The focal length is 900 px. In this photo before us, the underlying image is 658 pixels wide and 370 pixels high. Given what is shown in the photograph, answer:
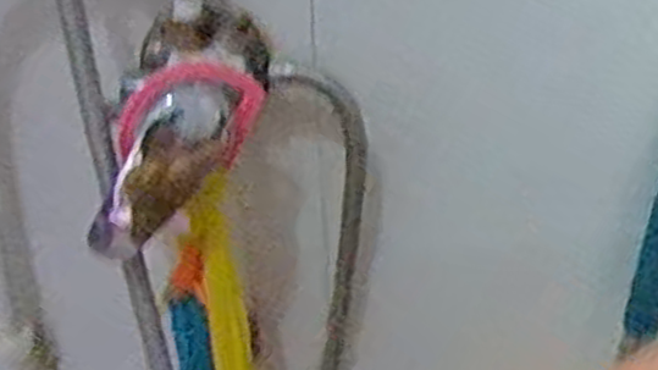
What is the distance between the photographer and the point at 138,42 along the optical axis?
52.3 centimetres

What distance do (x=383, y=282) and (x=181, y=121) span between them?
21.6 cm

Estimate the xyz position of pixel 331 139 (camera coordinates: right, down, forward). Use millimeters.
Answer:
(1, -29, 582)

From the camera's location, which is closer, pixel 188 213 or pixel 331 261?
pixel 188 213

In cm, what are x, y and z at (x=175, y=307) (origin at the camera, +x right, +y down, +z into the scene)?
(-9.4, 7.4, 54.8)

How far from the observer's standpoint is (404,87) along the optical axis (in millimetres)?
592

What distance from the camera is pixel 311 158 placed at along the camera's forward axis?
0.587 m

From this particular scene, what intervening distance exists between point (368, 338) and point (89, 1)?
0.322 meters

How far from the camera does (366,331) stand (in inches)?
25.85

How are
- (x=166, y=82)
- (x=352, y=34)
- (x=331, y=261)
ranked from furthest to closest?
(x=331, y=261) → (x=352, y=34) → (x=166, y=82)

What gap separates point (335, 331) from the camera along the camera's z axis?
2.148 ft

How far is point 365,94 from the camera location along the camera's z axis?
0.588 meters

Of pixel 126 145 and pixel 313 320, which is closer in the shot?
pixel 126 145

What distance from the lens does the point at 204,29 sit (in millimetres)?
524

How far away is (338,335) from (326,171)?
133 millimetres

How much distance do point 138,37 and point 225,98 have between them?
0.066m

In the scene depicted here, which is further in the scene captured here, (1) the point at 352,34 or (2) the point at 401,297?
(2) the point at 401,297

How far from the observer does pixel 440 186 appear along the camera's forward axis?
0.625 meters

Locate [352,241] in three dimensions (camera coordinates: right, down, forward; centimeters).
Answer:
(1.6, 3.9, 62.3)

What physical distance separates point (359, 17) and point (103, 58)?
0.545ft

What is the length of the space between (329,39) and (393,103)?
0.065m

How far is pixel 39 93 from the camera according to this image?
552 millimetres

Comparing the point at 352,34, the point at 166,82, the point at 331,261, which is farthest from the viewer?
the point at 331,261
